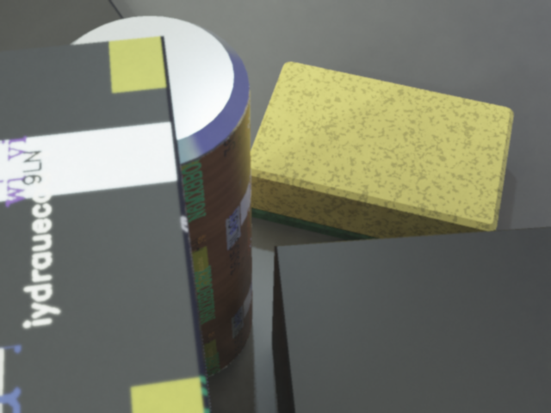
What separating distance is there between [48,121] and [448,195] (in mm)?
205

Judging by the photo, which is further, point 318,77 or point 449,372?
point 318,77

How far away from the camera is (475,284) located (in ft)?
0.813

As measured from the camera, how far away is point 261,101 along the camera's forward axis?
1.255ft

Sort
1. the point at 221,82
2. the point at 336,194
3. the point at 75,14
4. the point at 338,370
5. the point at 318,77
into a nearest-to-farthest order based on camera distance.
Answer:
1. the point at 221,82
2. the point at 338,370
3. the point at 336,194
4. the point at 318,77
5. the point at 75,14

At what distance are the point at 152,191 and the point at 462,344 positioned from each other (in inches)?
5.33

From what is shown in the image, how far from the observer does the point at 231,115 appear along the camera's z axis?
203mm

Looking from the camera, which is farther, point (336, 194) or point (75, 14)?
point (75, 14)

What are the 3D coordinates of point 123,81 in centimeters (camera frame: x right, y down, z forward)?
(-2.7, -2.2, 14.4)

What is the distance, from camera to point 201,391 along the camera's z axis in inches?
4.39

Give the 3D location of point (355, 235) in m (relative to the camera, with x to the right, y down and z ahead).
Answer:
(0.033, 0.012, 0.334)

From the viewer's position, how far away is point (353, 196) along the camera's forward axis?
315 millimetres

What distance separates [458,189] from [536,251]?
0.065 m

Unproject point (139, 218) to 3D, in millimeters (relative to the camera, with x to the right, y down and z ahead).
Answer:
(-21, 2, 127)

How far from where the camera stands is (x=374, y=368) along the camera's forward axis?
0.232m

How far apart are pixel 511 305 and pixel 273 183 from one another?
112 mm

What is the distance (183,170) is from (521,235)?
0.384 feet

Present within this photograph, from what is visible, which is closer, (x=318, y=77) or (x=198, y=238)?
(x=198, y=238)

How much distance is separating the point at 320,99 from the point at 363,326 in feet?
0.426

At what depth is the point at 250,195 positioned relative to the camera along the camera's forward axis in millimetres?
242

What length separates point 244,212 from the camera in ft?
0.784

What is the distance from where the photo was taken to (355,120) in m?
0.335

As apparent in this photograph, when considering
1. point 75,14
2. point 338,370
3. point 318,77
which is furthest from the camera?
point 75,14
